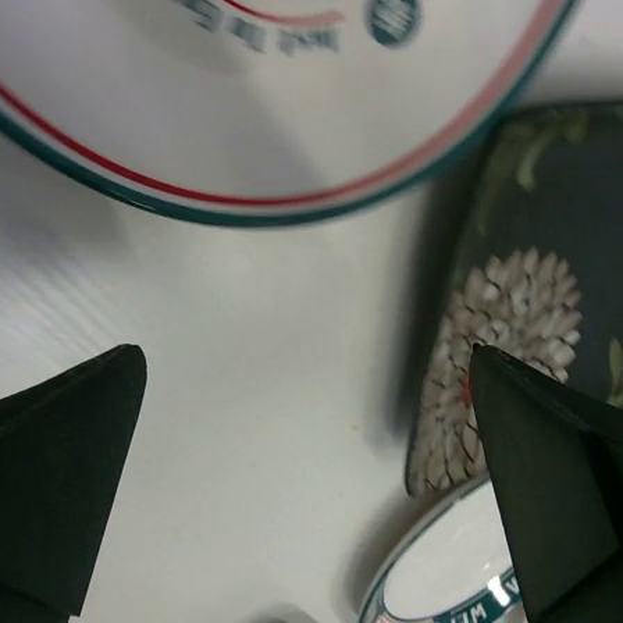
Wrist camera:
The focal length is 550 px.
the lettered plate @ (x=448, y=573) offset left or right (millimetres; count right as positive): 92
the lettered plate @ (x=448, y=573) z-depth (millimetres): 383
